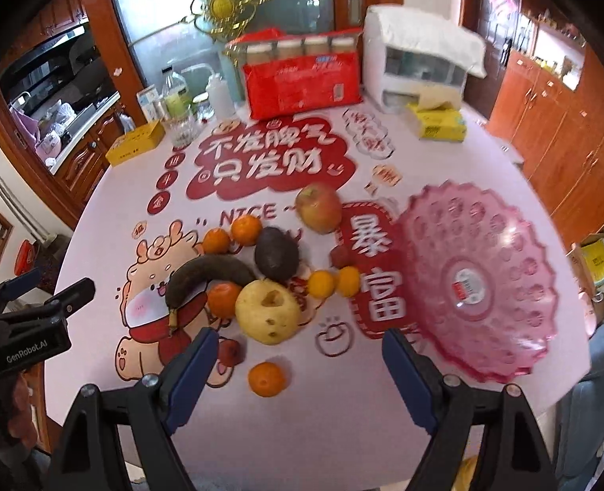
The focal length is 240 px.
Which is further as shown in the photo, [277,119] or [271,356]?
[277,119]

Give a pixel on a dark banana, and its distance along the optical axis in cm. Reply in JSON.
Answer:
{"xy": [208, 277], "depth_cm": 30.7}

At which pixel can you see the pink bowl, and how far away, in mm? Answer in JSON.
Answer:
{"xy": [478, 277], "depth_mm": 284}

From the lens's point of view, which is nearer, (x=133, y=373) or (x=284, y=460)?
(x=284, y=460)

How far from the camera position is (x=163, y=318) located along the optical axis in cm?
29.2

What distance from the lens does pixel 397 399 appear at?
221mm

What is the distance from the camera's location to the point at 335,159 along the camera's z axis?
434mm

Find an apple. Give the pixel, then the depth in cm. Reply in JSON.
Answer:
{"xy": [319, 208], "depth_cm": 31.0}

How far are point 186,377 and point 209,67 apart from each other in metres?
0.666

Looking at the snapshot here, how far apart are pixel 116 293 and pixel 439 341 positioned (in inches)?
18.43

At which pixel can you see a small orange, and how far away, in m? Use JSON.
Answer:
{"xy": [267, 378], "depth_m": 0.219}

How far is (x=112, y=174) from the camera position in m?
0.526

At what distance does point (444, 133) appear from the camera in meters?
0.444

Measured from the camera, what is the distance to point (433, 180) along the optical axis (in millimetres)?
395

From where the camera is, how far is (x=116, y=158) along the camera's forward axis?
1.743 ft

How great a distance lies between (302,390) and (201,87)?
0.746 metres

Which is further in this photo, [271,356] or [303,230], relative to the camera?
[303,230]

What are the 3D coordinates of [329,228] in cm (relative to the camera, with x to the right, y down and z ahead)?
(3.7, -2.3, 32.7)

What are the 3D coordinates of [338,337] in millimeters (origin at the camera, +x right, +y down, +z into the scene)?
(43, 107, 268)

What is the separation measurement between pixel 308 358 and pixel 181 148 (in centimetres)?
55.4

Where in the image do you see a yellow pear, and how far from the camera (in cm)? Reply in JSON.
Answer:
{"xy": [268, 311], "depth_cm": 23.4}

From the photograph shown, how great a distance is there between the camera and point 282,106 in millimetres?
511
